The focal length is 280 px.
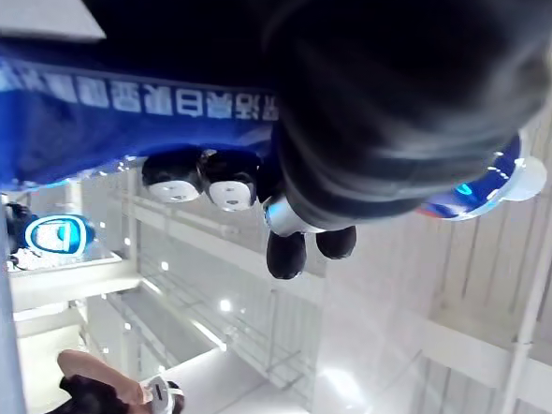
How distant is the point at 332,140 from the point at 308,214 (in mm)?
26

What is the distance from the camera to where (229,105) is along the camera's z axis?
6.8cm

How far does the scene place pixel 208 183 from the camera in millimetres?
88

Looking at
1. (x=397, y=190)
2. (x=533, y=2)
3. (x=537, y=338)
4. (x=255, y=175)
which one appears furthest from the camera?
(x=537, y=338)

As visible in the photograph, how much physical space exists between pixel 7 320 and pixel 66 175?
0.998ft

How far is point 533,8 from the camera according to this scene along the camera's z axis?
0.039 meters

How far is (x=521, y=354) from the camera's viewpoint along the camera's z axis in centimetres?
144.6

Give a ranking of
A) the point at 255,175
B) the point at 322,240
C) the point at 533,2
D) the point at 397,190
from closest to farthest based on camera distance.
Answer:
the point at 533,2 → the point at 397,190 → the point at 255,175 → the point at 322,240

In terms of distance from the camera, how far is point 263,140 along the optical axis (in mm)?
74

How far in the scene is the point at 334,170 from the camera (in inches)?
2.34

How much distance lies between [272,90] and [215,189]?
0.125ft

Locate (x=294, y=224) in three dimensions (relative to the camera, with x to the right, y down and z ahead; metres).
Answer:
(0.006, 0.006, 0.089)

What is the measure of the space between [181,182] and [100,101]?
3.0 cm

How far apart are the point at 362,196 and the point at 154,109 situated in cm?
5.1

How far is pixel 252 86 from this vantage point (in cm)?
6.4

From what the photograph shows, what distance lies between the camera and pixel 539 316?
161.7 cm

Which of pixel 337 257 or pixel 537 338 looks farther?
pixel 537 338

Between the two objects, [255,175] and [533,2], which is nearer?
[533,2]

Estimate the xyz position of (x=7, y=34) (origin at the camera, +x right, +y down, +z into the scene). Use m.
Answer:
(-0.049, -0.031, 0.050)

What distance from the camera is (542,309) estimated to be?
161.2cm

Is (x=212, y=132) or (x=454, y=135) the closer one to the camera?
(x=454, y=135)

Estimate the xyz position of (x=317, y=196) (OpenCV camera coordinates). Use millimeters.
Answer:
(10, -2, 68)
